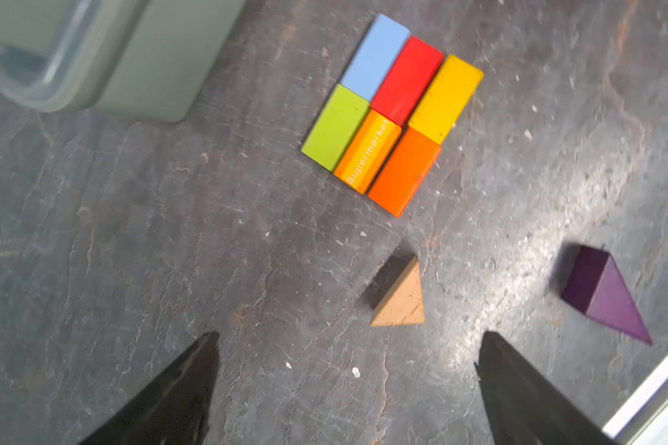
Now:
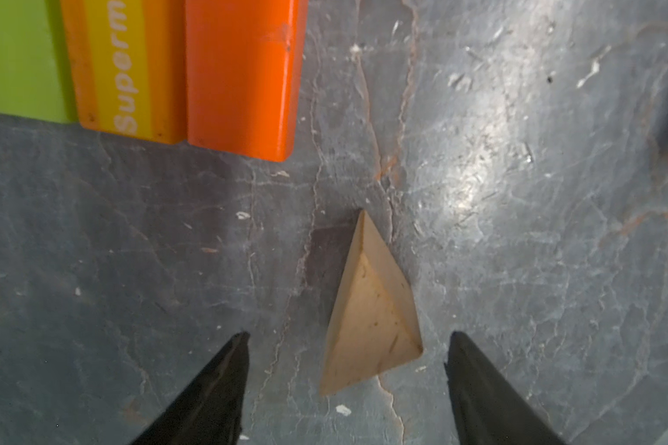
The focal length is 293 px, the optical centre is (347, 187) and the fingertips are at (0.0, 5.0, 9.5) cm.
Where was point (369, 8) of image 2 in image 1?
[447, 182]
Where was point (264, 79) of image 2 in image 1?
[405, 188]
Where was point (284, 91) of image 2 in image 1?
[410, 194]
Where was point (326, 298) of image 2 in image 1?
[380, 292]
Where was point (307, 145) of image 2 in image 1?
[404, 217]
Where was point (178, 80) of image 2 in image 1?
[375, 175]
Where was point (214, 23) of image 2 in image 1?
[398, 164]
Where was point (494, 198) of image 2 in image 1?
[474, 277]
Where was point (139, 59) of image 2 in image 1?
[368, 164]
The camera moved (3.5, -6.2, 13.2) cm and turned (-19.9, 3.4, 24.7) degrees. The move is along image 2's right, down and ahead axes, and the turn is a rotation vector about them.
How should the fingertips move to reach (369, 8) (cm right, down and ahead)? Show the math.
Same point in image 1: (447, 182)
Lens distortion: small
Without the rotation = (447, 182) rotated by (19.9, -3.4, -24.7) degrees = (402, 37)
Shift in x = 402 − 369 = 33 px
Pixels from centre = 402 − 347 = 55 px
Depth = (focal length × move right − pixels from centre × move ahead) / shift = (293 × 3.5 − 55 × 13.2) / 33 = (1025.5 − 726) / 33 = 299.5 / 33 = 9.1 cm
Right of the camera ≈ 0.7 cm
Down from the camera ≈ -5.2 cm
Offset = (right, down, depth) − fingertips = (0.7, -5.2, 9.1) − (0.0, 5.0, 9.5) = (0.7, -10.2, -0.4) cm
Between the fingers? no
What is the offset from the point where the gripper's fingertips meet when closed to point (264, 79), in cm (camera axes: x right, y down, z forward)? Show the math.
Same point in image 1: (405, 188)
Lens distortion: small
Without the rotation = (405, 188) rotated by (19.9, -3.4, -24.7) degrees = (363, 63)
Shift in x = 363 − 264 = 99 px
Pixels from centre = 363 − 347 = 16 px
Depth = (focal length × move right − pixels from centre × move ahead) / shift = (293 × 3.5 − 16 × 13.2) / 99 = (1025.5 − 211.2) / 99 = 814.3 / 99 = 8.2 cm
Right of the camera ≈ -2.3 cm
Down from the camera ≈ -2.8 cm
Offset = (right, down, depth) − fingertips = (-2.3, -2.8, 8.2) − (0.0, 5.0, 9.5) = (-2.3, -7.8, -1.3) cm
Between the fingers? no
